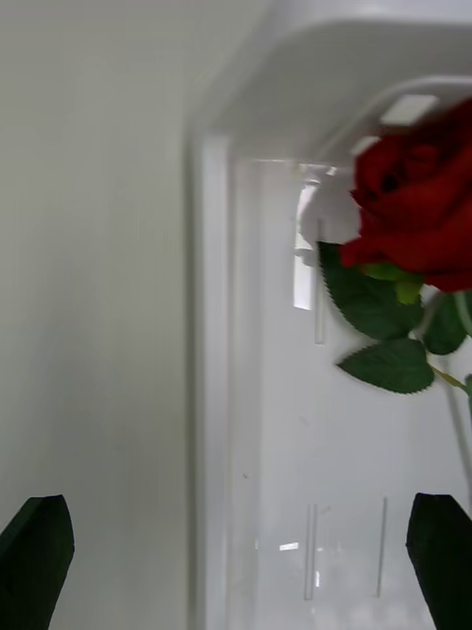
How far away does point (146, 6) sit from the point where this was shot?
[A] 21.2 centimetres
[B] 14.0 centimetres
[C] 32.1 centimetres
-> A
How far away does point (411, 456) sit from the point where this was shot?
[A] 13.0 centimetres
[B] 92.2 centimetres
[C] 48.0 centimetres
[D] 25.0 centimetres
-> D
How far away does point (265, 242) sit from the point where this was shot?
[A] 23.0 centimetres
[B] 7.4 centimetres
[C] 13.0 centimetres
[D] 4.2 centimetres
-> A
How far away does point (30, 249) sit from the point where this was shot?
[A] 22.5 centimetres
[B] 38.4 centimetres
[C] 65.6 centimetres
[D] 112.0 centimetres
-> A
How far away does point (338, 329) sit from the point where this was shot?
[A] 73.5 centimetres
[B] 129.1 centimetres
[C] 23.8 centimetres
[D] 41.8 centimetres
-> C
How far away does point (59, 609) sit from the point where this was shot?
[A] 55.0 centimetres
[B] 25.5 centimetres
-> B
